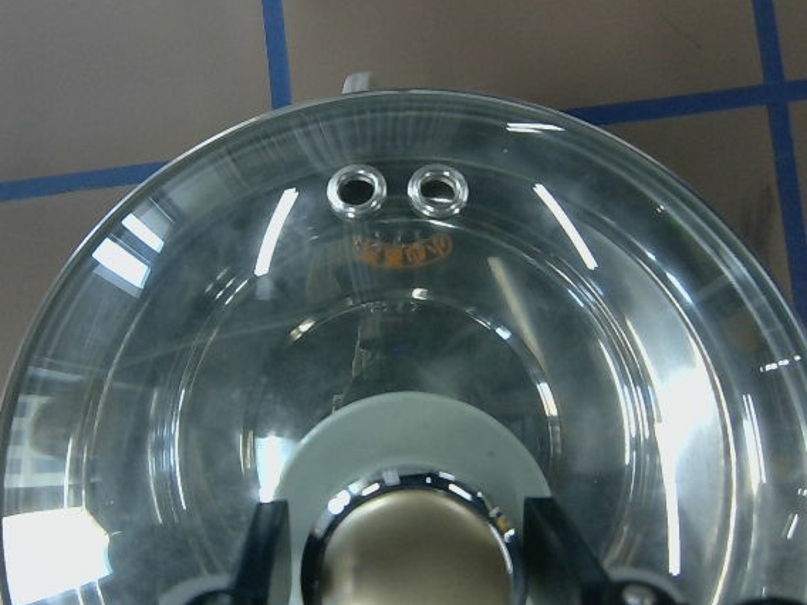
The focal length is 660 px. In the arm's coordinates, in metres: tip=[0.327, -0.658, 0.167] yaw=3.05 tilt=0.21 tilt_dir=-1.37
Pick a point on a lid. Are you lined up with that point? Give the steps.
Lid: at (442, 205)
Spot straight below the gripper: (405, 532)
Offset right in the picture ≈ 0.014 m
Offset up in the picture ≈ 0.090 m
Picture right, in the arm's axes = (cos(yaw), sin(yaw)) = (cos(3.05), sin(3.05)) = (-0.996, 0.091)
Picture up, in the arm's axes = (-sin(yaw), cos(yaw)) = (-0.091, -0.996)
Move = offset right × picture right + offset up × picture up = 0.014 × (-0.996, 0.091) + 0.090 × (-0.091, -0.996) = (-0.022, -0.088) m
New position = tip + move = (0.327, -0.658) + (-0.022, -0.088) = (0.305, -0.746) m
Length of the move = √((-0.022)² + (-0.088)²) = 0.091 m
Lined up (within 0.02 m)? 0.091 ≥ 0.02, so no
